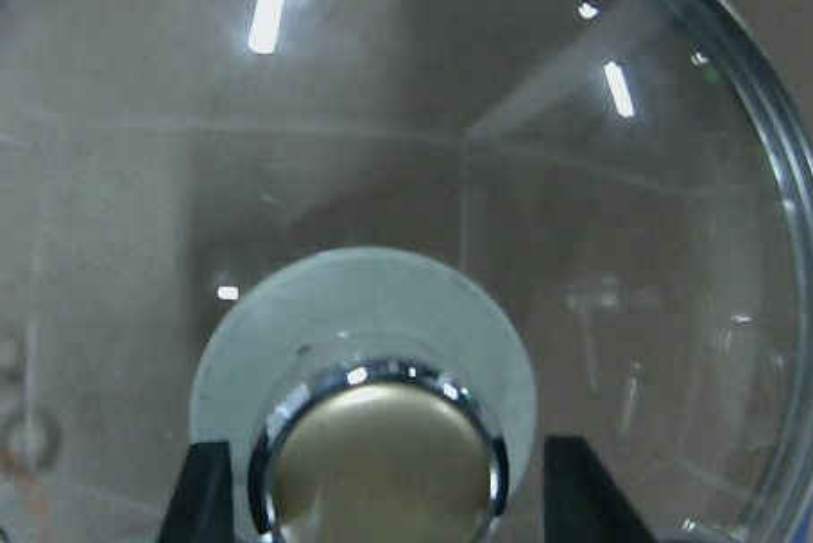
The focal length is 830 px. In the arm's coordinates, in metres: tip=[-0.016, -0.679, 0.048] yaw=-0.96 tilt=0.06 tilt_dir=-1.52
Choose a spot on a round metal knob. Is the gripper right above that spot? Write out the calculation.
Round metal knob: pixel (375, 463)
Spot straight below the gripper: (384, 485)
Gap right in the picture ≈ -0.004 m
Gap up in the picture ≈ 0.012 m
Picture right, in the arm's axes = (cos(yaw), sin(yaw)) = (cos(-0.96), sin(-0.96)) = (0.574, -0.819)
Picture up, in the arm's axes = (-sin(yaw), cos(yaw)) = (0.819, 0.574)
Move = gap right × picture right + gap up × picture up = -0.004 × (0.574, -0.819) + 0.012 × (0.819, 0.574) = (0.008, 0.010) m
New position = tip + move = (-0.016, -0.679) + (0.008, 0.010) = (-0.008, -0.669) m
Distance to move = √(0.008² + 0.010²) = 0.013 m
Lined up (within 0.02 m)? 0.013 < 0.02, so yes
